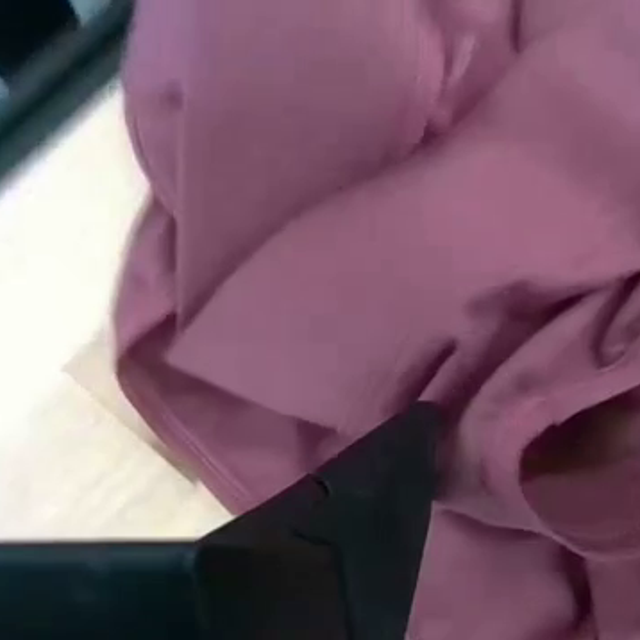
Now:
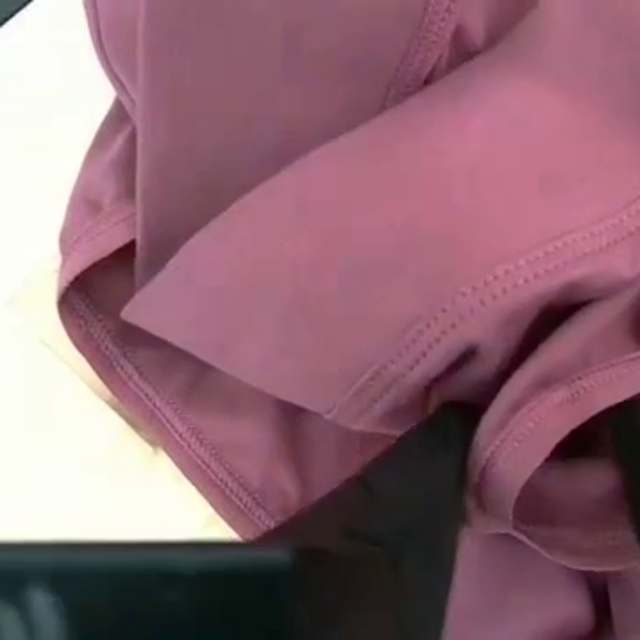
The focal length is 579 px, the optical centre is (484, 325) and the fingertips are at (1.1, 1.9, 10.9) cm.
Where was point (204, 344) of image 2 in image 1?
[231, 375]
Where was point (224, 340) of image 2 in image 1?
[246, 370]
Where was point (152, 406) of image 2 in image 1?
[190, 445]
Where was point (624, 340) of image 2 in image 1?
[584, 358]
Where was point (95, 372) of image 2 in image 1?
[147, 424]
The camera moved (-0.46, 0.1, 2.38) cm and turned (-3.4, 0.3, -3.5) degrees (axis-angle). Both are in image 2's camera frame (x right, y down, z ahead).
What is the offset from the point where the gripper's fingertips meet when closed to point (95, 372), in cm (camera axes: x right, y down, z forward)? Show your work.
Match in image 1: (147, 424)
Lens distortion: small
With the camera's turn undone = (147, 424) rotated by (3.4, -0.3, 3.5) degrees = (141, 369)
Parallax in x = 141 − 95 = 46 px
Pixels from centre = 141 − 484 = -343 px
Depth = (focal length × move right − pixels from centre × move ahead) ÷ parallax = (579 × (-0.46) − (-343) × 2.38) ÷ 46 = (-266.34 − (-816.34)) ÷ 46 = 550 ÷ 46 = 12.0 cm
Right of the camera = (x − centre x) × depth ÷ focal length = (95 − 484) × 12.0 ÷ 579 = -8.1 cm
Down from the camera = (y − centre y) × depth ÷ focal length = (372 − 325) × 12.0 ÷ 579 = 1.0 cm
From the fingertips = (right, down, depth) − fingertips = (-8.1, 1.0, 12.0) − (1.1, 1.9, 10.9) = (-9.2, -0.9, 1.1) cm
If I closed now, would that point be between the fingertips? no
